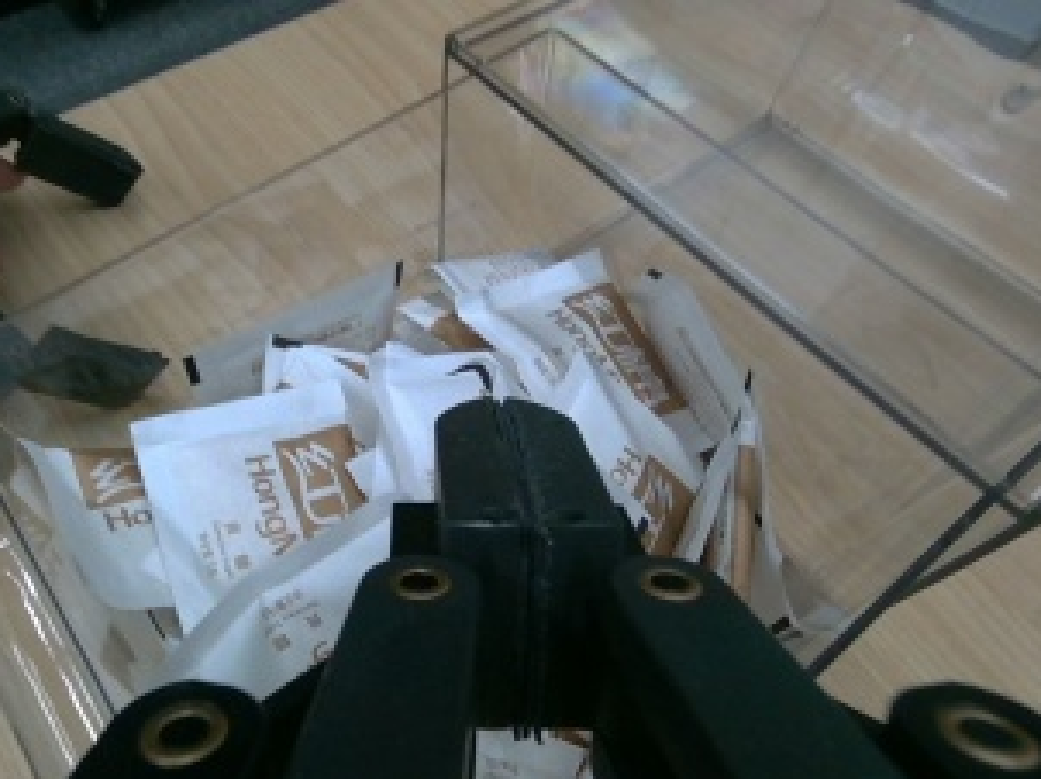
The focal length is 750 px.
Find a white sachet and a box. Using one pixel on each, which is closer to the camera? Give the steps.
White sachet: pixel (249, 480), depth ≈ 16.7 cm
Box: pixel (877, 163), depth ≈ 30.9 cm
Depths: 16.7 < 30.9
Closer to the camera: white sachet
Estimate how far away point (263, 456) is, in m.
0.171
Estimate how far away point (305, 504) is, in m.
0.167
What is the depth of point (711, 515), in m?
0.160
